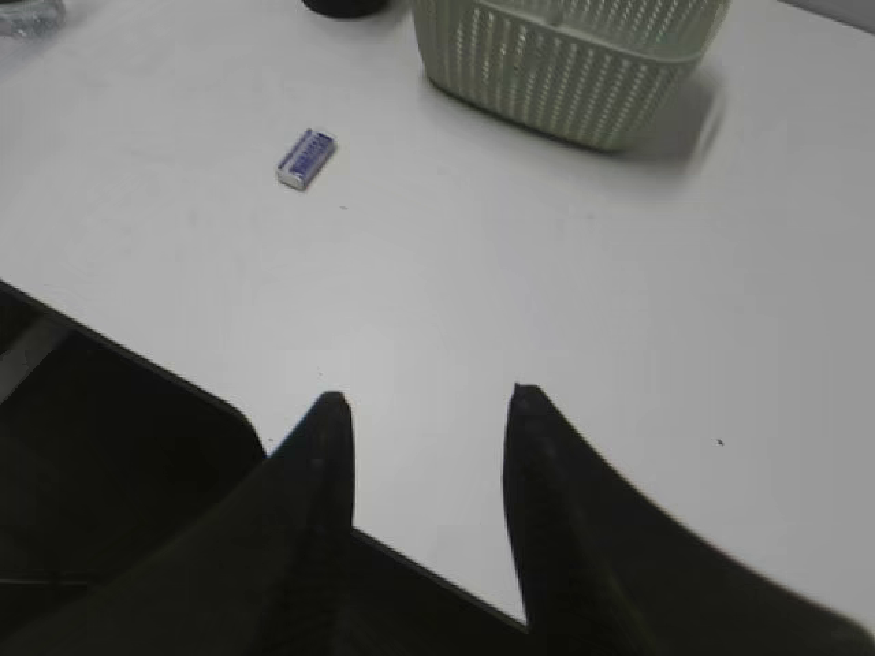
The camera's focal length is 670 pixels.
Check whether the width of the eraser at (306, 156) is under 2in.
Yes
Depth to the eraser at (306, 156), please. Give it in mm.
452mm
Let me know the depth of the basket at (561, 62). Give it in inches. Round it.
17in
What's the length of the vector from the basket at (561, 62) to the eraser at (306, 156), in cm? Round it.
18cm
